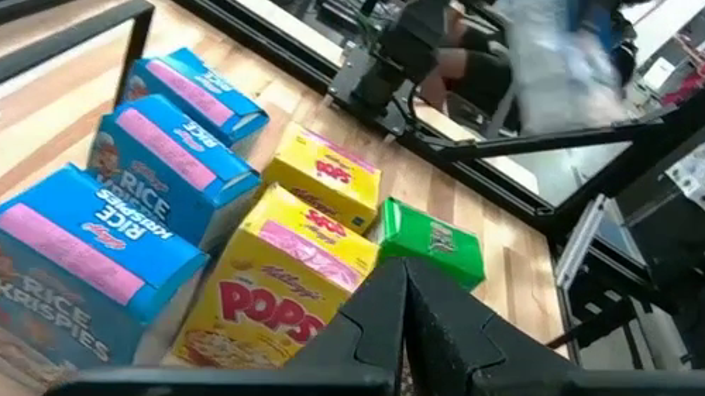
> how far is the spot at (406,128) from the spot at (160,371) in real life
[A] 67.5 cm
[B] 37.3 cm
A
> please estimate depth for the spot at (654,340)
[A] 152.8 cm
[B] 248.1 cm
B
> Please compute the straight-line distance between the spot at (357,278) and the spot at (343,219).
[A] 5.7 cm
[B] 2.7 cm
A
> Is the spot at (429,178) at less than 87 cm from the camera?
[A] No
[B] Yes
B
